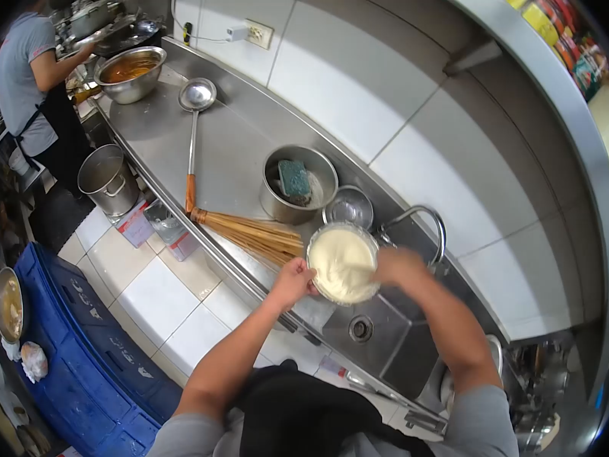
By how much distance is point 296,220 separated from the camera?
63.5 centimetres

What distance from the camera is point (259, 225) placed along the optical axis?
1.860ft

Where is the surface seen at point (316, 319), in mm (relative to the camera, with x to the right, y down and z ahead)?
(31, 233, 570)

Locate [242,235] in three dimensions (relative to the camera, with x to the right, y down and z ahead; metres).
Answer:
(-0.151, 0.015, 0.555)

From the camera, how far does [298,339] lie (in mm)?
1349

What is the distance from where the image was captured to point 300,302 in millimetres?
582

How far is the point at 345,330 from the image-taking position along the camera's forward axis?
0.845 metres

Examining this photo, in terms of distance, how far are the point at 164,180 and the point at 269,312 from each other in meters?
0.490

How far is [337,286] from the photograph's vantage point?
0.549 metres

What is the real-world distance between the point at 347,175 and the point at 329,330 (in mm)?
562

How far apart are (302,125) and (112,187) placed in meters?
0.795

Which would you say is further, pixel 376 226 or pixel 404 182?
pixel 376 226

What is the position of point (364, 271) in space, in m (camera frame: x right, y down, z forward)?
(0.162, 0.115, 0.616)

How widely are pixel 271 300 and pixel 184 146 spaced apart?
0.596 meters

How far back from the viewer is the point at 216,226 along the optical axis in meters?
0.553

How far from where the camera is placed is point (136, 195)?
923mm

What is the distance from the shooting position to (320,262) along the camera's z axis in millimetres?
567

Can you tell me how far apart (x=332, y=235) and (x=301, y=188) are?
155mm

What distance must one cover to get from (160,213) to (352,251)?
0.888 metres

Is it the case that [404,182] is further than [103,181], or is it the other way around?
[103,181]
